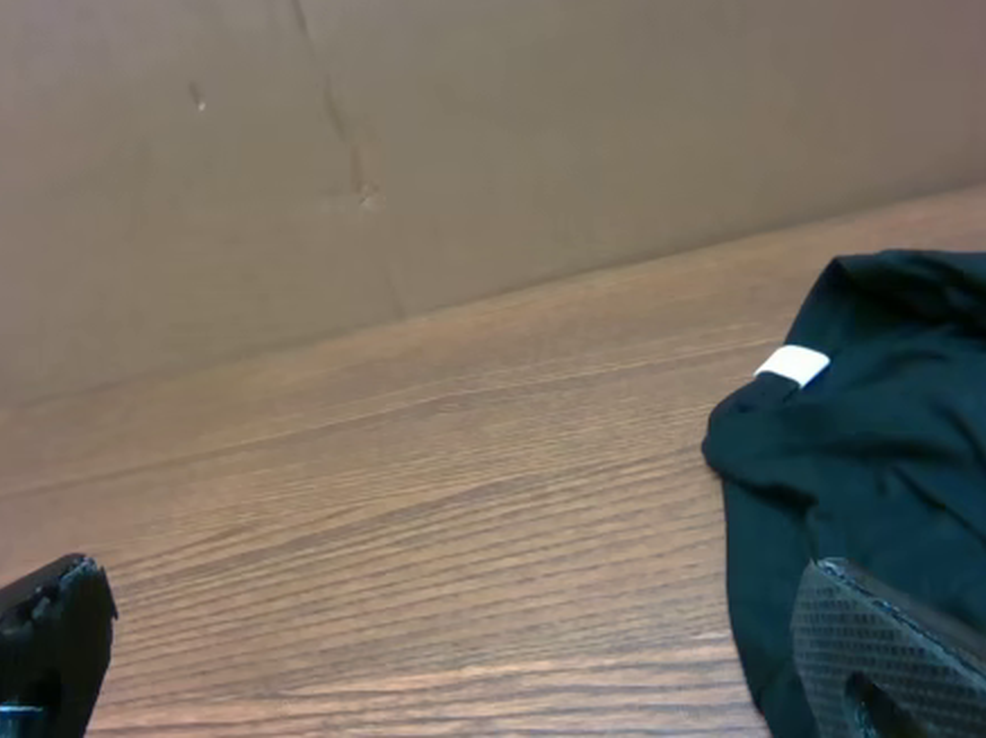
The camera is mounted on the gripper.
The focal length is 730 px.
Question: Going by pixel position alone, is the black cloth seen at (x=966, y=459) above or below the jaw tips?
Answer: Above

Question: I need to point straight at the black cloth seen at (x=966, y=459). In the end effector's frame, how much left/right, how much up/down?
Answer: 20.4 cm right, 9.6 cm down

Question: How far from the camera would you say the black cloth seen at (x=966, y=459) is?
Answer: Approx. 28.8 cm

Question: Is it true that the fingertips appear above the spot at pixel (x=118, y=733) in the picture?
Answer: Yes

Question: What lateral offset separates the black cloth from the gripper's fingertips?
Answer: 20.4 cm right

